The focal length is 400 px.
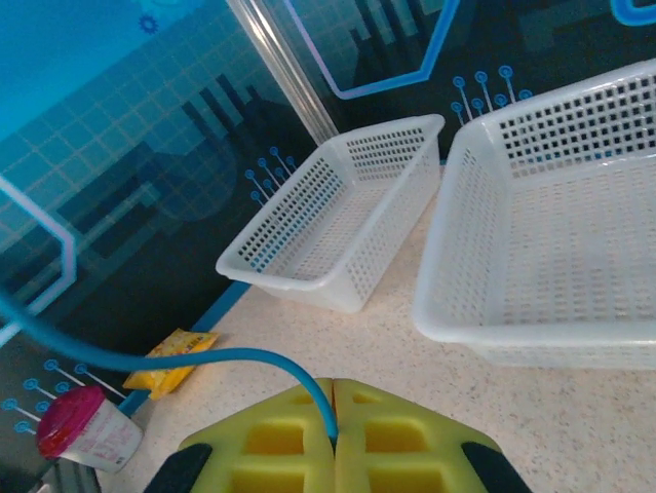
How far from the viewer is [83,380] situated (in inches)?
25.71

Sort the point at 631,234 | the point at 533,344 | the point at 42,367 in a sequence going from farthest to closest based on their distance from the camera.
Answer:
the point at 42,367
the point at 631,234
the point at 533,344

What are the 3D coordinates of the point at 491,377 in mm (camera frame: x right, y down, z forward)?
(154, 123, 374)

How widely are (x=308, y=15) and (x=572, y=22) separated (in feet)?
1.373

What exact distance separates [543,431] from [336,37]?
25.46 inches

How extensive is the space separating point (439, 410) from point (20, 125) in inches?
26.08

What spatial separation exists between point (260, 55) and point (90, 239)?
0.457 meters

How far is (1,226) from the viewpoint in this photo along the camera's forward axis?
0.568 metres

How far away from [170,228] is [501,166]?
54.5 cm

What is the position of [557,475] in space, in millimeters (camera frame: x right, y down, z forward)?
(171, 170, 294)

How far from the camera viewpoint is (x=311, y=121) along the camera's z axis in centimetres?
85.4

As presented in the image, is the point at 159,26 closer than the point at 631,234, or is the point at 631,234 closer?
the point at 631,234

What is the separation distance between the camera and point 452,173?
467 millimetres

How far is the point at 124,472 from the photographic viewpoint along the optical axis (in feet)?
1.783

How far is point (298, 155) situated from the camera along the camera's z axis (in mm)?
859

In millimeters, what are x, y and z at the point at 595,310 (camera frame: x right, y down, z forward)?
(244, 58, 362)

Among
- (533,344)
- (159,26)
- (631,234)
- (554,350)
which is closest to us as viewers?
(533,344)

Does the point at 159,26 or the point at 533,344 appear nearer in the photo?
the point at 533,344

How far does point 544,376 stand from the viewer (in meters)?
0.350

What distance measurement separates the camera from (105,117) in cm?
63.1

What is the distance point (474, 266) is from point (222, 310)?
48.1 centimetres

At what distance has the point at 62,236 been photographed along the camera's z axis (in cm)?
61.4

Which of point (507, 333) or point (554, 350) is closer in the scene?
point (507, 333)
